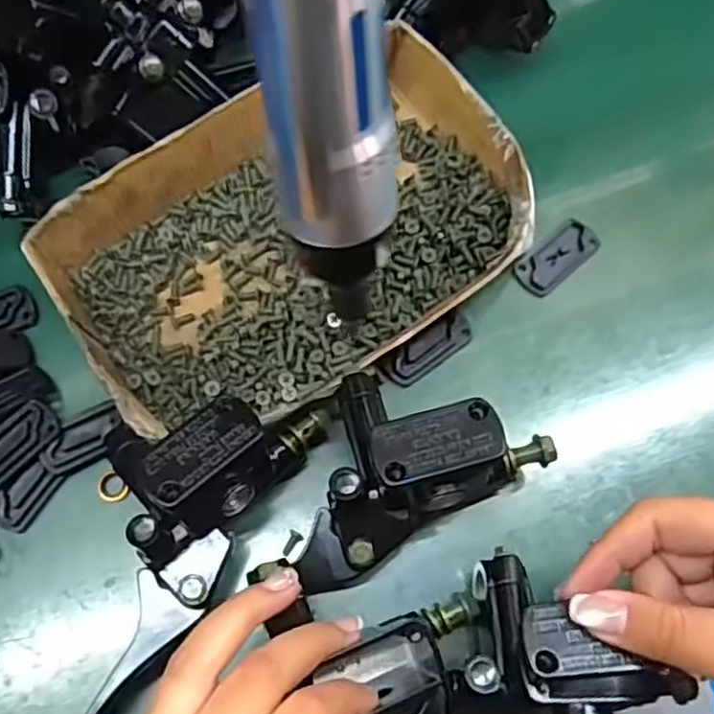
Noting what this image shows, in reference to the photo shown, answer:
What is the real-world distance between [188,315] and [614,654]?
25.0 centimetres

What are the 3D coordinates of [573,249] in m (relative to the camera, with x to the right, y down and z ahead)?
(0.112, -0.055, 0.393)

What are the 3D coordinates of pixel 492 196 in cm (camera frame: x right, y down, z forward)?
(6.8, -8.0, 38.6)

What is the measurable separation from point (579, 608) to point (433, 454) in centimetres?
7.6

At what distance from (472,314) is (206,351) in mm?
137

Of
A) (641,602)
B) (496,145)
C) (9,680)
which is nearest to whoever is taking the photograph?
(641,602)

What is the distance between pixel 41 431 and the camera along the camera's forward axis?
34.2 centimetres

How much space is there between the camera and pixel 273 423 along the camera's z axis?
0.326 metres

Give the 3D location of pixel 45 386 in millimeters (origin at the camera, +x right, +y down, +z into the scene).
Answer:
(-158, 15, 365)

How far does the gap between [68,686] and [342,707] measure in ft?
0.519

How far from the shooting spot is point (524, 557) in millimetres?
344

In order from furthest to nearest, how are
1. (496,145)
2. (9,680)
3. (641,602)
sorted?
(496,145) → (9,680) → (641,602)

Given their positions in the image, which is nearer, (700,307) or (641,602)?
(641,602)

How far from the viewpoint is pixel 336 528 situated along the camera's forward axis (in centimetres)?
31.9

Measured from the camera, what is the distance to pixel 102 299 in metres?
0.372

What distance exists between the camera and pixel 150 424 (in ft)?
1.064

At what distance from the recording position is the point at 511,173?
0.377m

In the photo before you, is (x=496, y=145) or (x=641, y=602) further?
(x=496, y=145)

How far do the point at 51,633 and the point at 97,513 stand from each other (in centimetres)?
6.0

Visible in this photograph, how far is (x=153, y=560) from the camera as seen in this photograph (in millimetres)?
307

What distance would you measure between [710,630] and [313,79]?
0.207 meters

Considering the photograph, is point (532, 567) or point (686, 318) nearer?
point (532, 567)

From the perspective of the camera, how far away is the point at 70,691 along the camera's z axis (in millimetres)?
319
